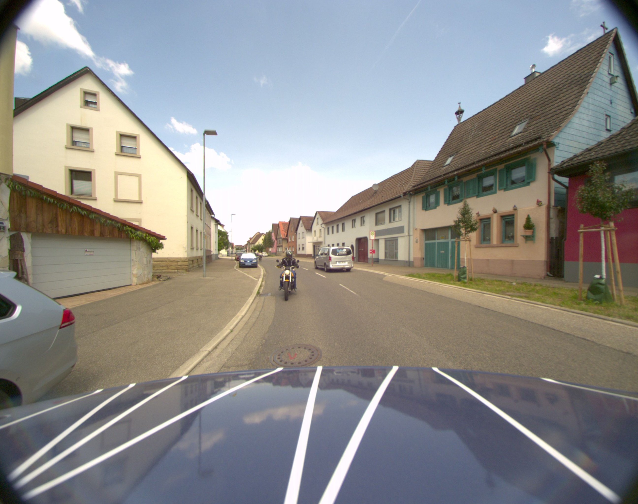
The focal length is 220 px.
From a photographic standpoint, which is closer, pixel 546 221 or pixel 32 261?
pixel 32 261

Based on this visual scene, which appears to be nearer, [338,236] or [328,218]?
[338,236]

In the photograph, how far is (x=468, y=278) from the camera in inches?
446

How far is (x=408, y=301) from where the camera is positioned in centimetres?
707

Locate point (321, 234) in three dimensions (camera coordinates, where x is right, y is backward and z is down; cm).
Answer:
(13, -3993, -358)

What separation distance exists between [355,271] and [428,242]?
20.9 feet

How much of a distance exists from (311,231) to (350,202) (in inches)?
657

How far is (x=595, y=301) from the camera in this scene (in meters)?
5.56

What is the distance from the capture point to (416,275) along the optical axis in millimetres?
13093

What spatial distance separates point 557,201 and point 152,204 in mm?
21673

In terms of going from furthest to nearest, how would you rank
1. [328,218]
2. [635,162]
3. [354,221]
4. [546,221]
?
1. [328,218]
2. [354,221]
3. [546,221]
4. [635,162]

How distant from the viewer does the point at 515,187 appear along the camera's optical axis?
11042 mm

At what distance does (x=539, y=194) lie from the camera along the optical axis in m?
10.0

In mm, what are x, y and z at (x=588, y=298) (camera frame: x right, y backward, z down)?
(6790, -5670, 1120)

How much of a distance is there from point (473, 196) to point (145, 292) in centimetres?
1695

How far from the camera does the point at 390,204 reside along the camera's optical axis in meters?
20.7

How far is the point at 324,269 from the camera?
55.1 feet

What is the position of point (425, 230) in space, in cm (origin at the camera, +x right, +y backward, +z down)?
(785, -1676, -182)

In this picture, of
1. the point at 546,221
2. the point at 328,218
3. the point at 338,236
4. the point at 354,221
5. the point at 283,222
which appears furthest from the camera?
the point at 283,222

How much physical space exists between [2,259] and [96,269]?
2900 millimetres

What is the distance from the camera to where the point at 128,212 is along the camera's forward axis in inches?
558

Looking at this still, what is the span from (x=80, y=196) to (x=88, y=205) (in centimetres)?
72

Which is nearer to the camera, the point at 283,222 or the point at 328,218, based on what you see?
the point at 328,218
